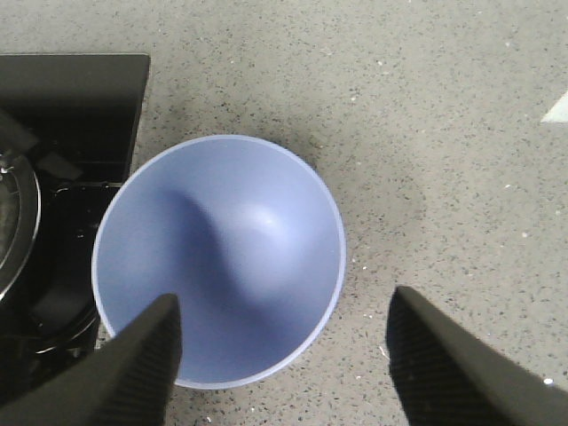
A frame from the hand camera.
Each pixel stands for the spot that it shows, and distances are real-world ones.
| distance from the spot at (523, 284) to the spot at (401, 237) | 0.086 metres |
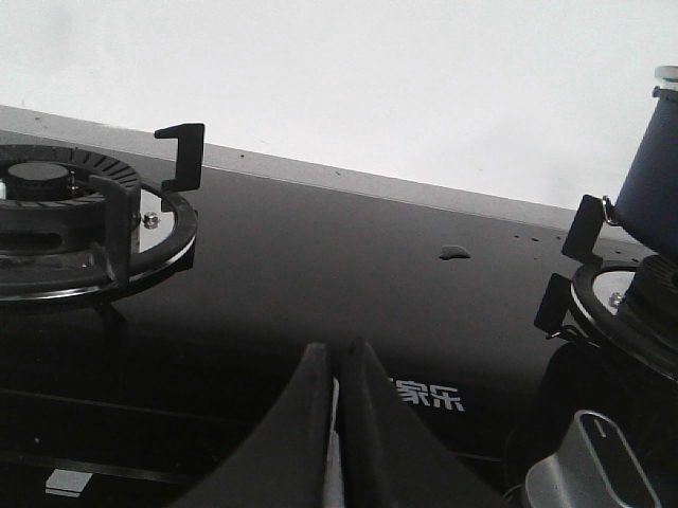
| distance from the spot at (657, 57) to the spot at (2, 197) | 0.582 metres |
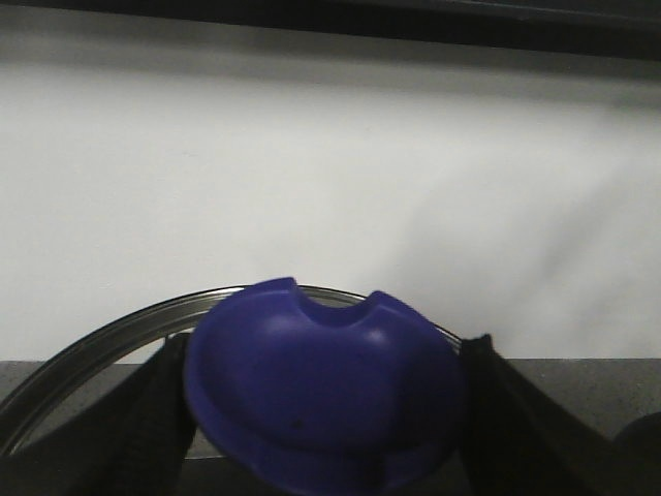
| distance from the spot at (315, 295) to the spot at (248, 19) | 0.156 metres |
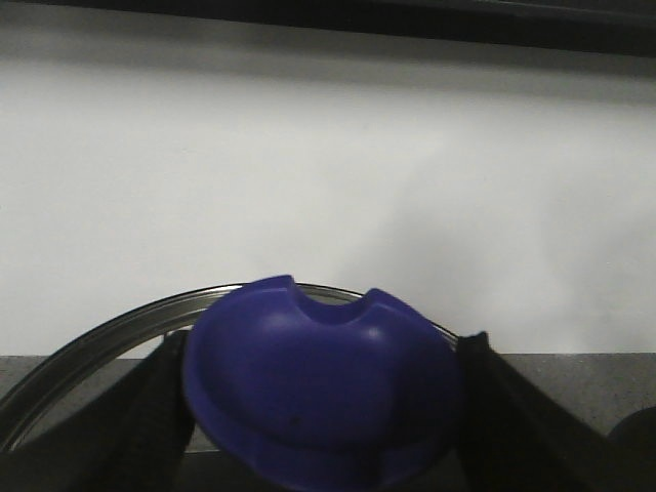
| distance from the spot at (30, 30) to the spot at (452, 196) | 0.315 metres |
